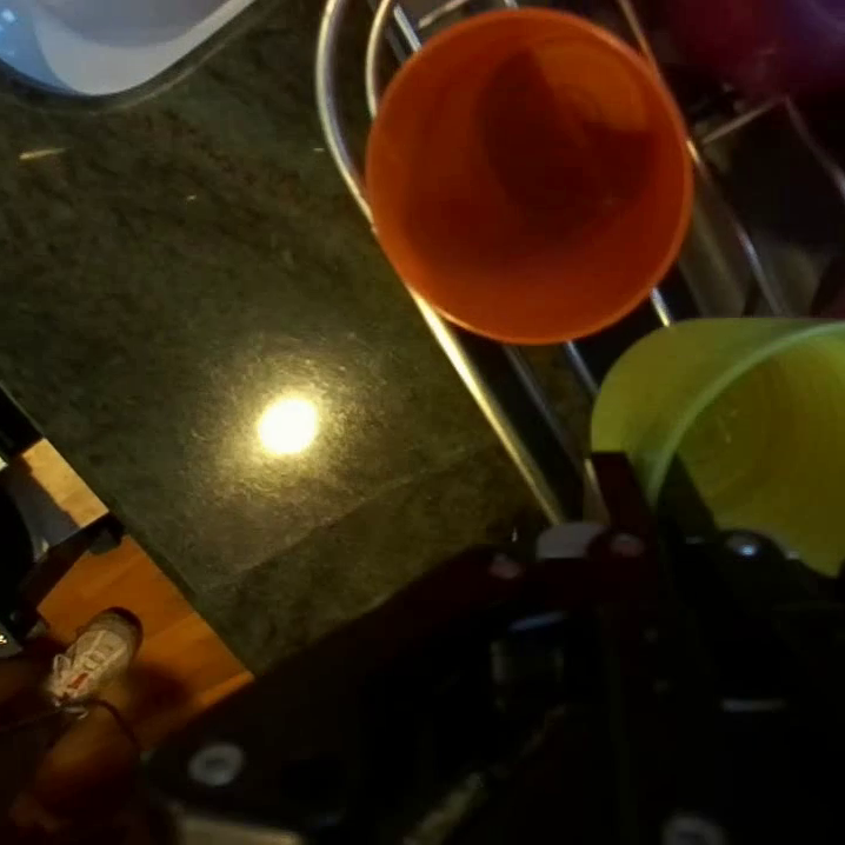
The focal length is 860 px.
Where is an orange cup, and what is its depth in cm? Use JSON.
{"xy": [527, 174], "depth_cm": 26.6}
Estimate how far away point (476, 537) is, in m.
0.408
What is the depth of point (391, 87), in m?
0.191
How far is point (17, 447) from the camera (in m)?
0.496
